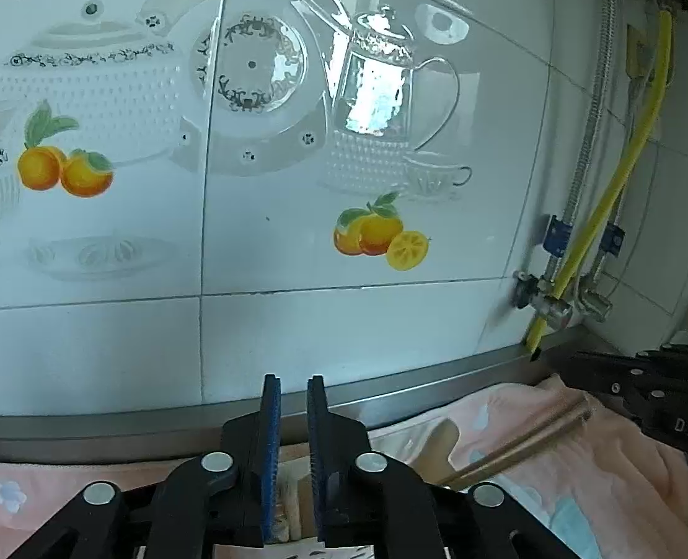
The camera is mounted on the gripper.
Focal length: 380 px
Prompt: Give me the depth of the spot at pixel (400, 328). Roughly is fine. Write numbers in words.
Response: Thirty-eight centimetres.

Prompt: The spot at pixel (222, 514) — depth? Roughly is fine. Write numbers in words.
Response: Six centimetres.

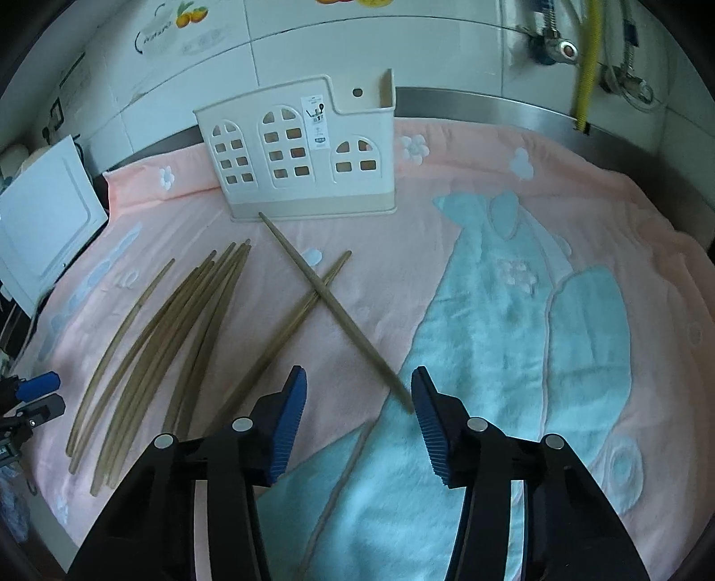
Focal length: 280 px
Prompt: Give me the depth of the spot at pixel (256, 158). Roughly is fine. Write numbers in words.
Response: Twenty-two centimetres.

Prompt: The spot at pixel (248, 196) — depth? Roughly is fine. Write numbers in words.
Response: Twenty-six centimetres.

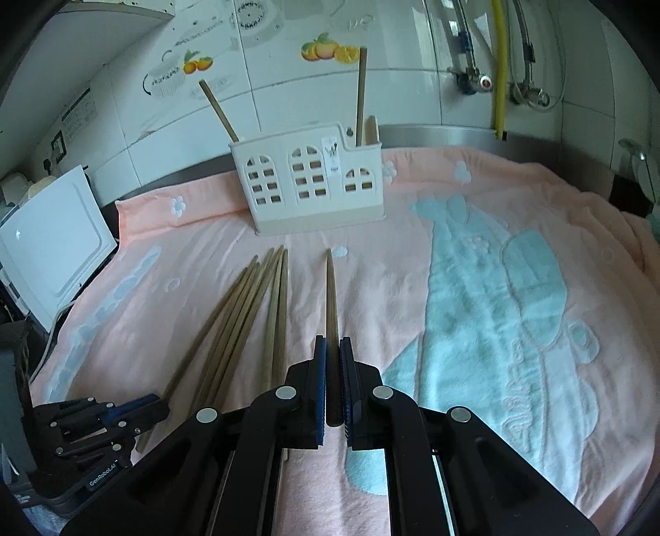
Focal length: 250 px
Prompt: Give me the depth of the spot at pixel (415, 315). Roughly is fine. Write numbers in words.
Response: Twenty-one centimetres.

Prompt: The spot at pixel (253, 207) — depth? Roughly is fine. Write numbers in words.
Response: Thirty-four centimetres.

